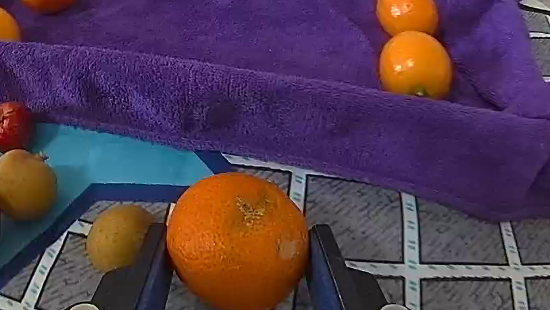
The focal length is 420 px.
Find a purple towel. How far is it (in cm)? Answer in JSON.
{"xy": [221, 24], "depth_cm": 21.6}
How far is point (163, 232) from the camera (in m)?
0.11
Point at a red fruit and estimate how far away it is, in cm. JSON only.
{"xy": [11, 124], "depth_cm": 15.8}
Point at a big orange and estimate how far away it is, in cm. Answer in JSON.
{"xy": [236, 235], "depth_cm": 10.0}
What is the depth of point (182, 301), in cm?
12.6
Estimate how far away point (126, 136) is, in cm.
17.1
